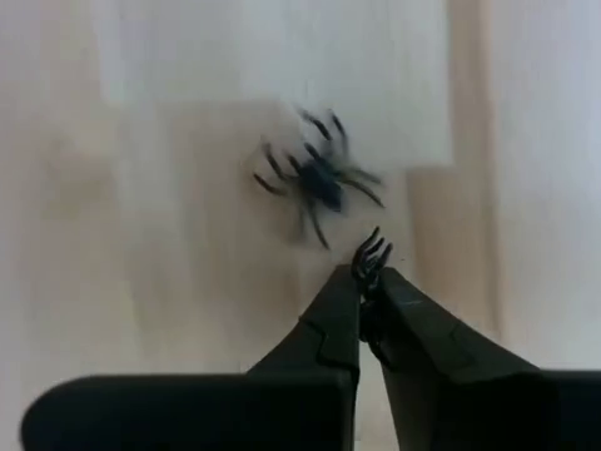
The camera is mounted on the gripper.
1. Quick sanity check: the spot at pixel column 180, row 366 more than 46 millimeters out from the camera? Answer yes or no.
Yes.
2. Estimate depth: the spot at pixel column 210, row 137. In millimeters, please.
Its depth is about 101 millimeters.
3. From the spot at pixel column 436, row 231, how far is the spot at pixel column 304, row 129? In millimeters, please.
Straight line: 43 millimeters.
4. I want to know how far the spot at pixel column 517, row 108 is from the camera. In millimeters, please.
Estimated at 101 millimeters.
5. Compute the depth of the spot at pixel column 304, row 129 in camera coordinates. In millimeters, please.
Estimated at 101 millimeters.
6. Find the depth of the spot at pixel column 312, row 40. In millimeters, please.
That's 98 millimeters.
